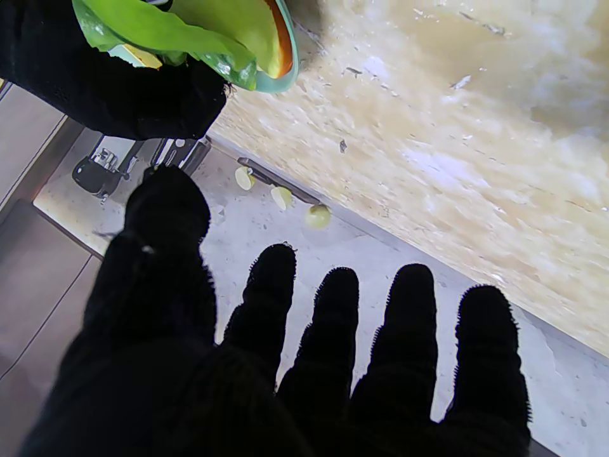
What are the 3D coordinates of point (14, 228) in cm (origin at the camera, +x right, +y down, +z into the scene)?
(-60.4, 0.1, 69.3)

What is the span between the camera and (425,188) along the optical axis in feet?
1.044

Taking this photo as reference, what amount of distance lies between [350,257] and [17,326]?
66.8cm

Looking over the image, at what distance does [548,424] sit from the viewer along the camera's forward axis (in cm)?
47.4

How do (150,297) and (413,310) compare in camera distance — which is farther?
(413,310)

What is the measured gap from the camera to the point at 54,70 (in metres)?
0.203

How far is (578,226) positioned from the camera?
231mm

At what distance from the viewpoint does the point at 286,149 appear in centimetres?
46.4

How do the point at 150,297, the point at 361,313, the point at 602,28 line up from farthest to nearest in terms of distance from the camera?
the point at 361,313 → the point at 602,28 → the point at 150,297

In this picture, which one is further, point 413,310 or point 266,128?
point 266,128

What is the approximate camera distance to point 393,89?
21.7cm

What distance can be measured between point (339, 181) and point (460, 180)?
0.200 m

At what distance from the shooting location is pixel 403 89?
21.0cm

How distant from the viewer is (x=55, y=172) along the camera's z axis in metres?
0.716

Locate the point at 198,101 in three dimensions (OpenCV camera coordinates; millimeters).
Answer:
(-72, -86, 233)

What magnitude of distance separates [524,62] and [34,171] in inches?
34.54

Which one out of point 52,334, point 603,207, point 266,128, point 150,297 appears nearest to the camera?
point 150,297

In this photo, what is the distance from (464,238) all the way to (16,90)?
946mm

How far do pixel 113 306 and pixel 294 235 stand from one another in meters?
0.563

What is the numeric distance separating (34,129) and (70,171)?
0.129 m

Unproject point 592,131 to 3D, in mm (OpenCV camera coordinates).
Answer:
(129, -43, 159)

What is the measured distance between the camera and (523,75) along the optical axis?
15.5 cm

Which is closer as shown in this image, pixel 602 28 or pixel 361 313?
pixel 602 28
